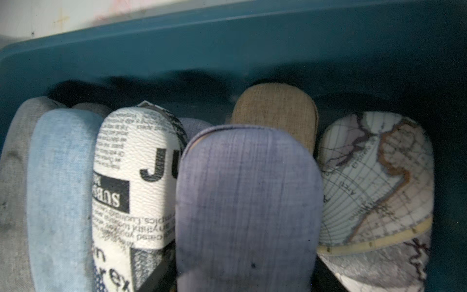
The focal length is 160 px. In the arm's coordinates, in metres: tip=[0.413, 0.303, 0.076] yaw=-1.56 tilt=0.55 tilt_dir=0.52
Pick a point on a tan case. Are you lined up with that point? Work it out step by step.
Tan case: pixel (275, 106)
Where the gripper would land: (235, 243)
Error right in the picture ~ 0.022 m
Error up in the picture ~ 0.079 m
Picture right, in the arm's axes = (cos(yaw), sin(yaw)) = (cos(-1.56), sin(-1.56)) = (0.011, -1.000)
Picture up, in the arm's axes = (-sin(yaw), cos(yaw)) = (1.000, 0.011)
Move = error right * picture right + error up * picture up = 0.022 * (0.011, -1.000) + 0.079 * (1.000, 0.011) = (0.079, -0.021) m
New position = tip + move = (0.413, 0.303) + (0.079, -0.021) = (0.492, 0.282) m
Distance to move = sqrt(0.079**2 + (-0.021)**2) = 0.082 m
Lined up (within 0.02 m)? 0.082 >= 0.02, so no
